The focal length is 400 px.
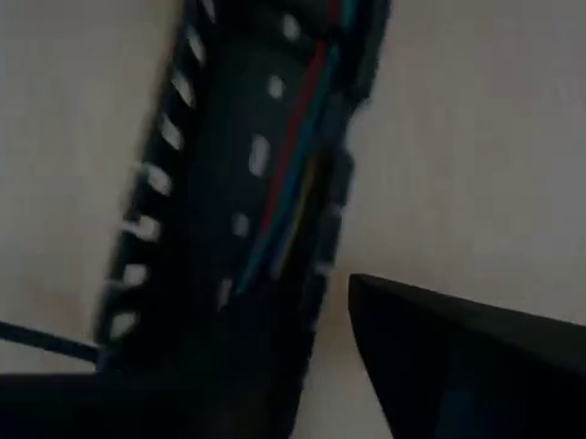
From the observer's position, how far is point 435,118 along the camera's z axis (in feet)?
0.465

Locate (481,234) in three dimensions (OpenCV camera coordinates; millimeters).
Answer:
(65, 5, 138)

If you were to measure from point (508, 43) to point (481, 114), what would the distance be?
29 millimetres

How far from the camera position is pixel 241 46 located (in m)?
0.131

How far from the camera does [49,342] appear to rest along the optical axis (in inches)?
4.99

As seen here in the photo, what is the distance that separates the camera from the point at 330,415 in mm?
131

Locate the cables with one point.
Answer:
(291, 183)

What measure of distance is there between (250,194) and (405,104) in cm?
6.5

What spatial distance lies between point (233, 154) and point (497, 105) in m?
0.096

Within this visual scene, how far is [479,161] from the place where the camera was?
0.141 meters

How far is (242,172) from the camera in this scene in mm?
127

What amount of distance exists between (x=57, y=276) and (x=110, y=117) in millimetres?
57

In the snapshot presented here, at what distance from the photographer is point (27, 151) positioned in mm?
134

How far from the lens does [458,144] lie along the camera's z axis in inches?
5.56

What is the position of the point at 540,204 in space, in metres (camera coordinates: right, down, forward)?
(0.086, -0.005, 0.139)
